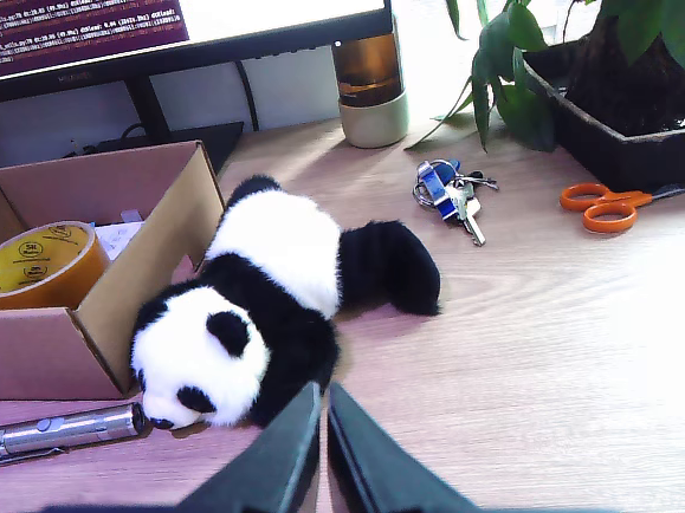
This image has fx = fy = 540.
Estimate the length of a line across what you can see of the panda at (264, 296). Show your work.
True size ≈ 16.7 cm
Endpoints: (137, 380), (380, 221)
Size in the image = √((380 - 137)² + (380 - 221)²) = 290 px
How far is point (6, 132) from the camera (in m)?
0.650
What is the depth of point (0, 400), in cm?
33.0
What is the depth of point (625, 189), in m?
0.366
